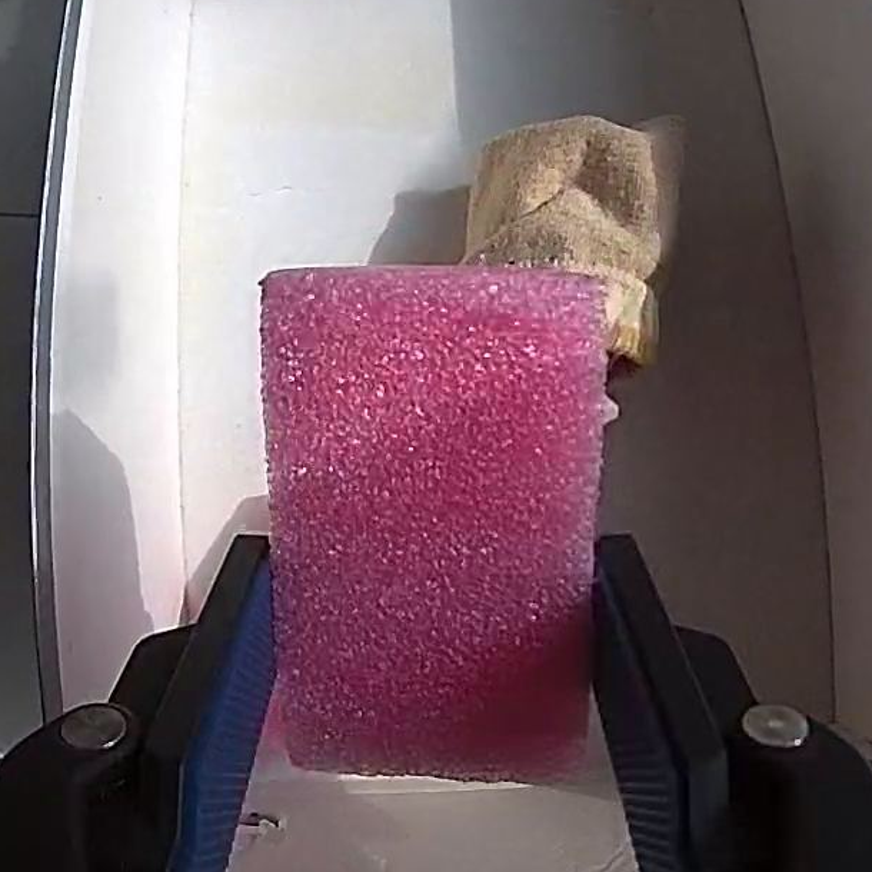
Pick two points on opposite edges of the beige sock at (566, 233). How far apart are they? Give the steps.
Real size ~ 5.8 cm
Endpoints: (466, 222), (669, 245)
Apparent size = sqrt((669 - 466)**2 + (245 - 222)**2) = 204 px
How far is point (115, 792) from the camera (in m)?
0.070
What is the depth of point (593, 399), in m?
0.109
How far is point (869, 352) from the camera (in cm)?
21.6
